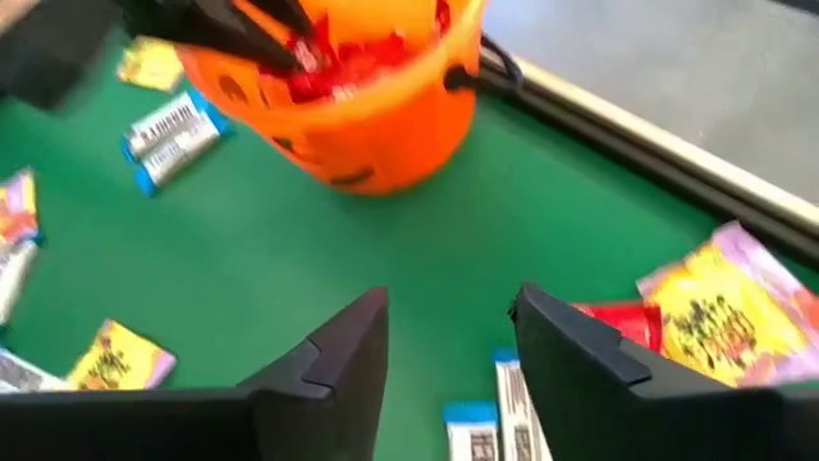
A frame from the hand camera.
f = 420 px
**Question:** If this shot were printed on clear film and looked at from the front, would the red candy packet at pixel (635, 318) appear on the right or left of the yellow packet at pixel (126, 364)?
**Answer:** right

**Question:** From which side of the photo should a sideways-moving cover start so that the yellow packet at pixel (126, 364) stays visible longer than the red candy packet at pixel (635, 318), left or right?
**Answer:** right

